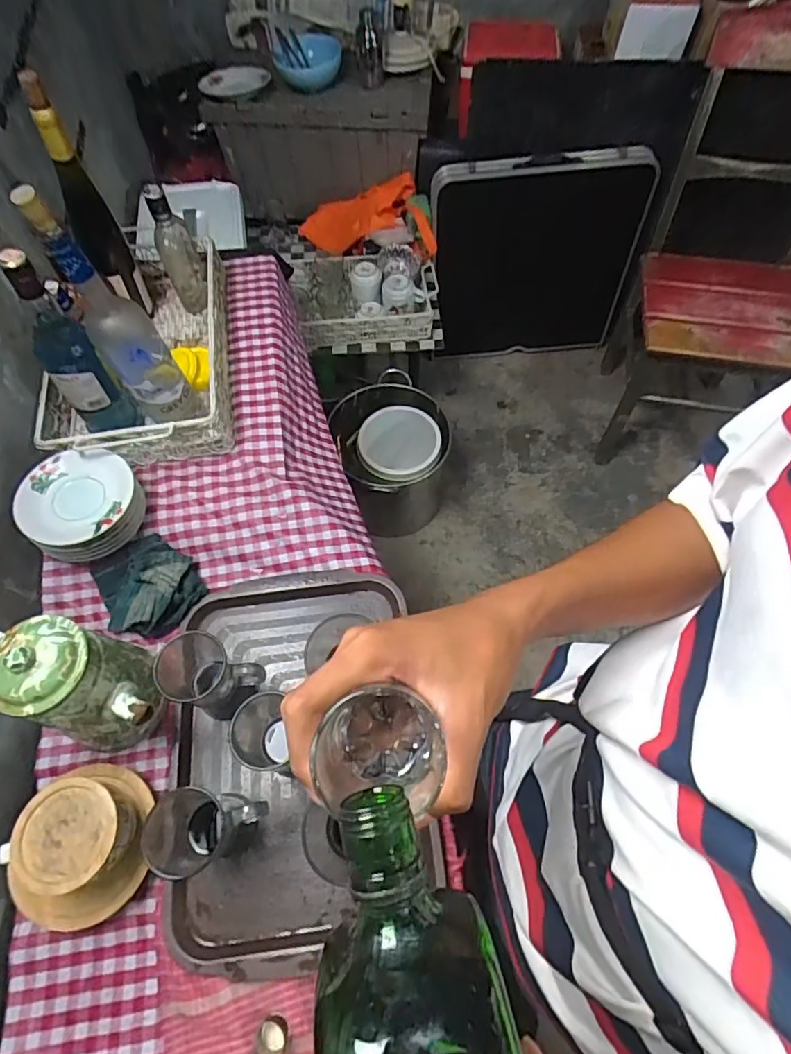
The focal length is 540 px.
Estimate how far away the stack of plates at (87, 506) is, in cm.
74.7
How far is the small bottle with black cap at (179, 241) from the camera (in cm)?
90.1
